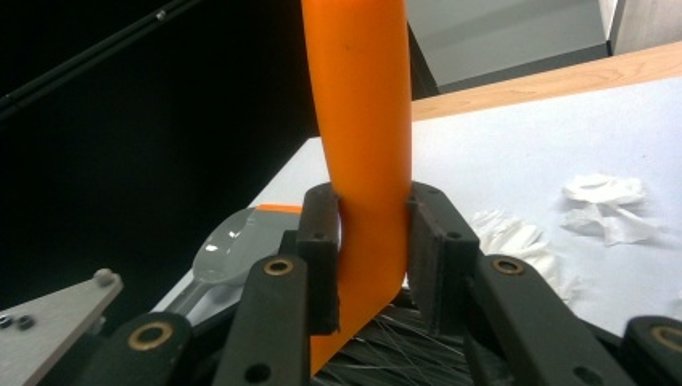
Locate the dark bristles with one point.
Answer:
[386,354]

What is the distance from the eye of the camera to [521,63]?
1.59m

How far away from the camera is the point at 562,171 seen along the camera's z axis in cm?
27.8

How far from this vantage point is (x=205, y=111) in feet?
2.44

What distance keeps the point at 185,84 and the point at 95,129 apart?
18.9 centimetres

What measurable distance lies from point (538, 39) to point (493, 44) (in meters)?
0.19

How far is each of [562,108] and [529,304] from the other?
0.34 metres

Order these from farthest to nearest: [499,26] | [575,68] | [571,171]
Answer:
[499,26]
[575,68]
[571,171]

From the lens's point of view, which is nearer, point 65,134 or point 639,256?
point 639,256

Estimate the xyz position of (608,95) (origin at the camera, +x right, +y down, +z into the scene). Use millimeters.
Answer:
(241, -87, 311)

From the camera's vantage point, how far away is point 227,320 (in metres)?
0.07

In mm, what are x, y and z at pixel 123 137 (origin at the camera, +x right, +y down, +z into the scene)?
(-405, -103, 648)

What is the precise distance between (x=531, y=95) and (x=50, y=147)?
2.407 feet

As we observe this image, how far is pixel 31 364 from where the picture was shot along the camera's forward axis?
12.3 cm

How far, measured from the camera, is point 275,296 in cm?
6.2

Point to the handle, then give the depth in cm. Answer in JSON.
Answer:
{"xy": [362, 121], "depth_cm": 8.5}

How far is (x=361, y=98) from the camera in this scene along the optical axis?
84 mm

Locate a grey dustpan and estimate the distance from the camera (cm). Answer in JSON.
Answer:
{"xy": [232, 248], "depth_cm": 48.7}

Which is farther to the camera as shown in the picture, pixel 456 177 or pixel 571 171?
pixel 456 177

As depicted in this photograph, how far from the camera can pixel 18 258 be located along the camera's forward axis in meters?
0.56
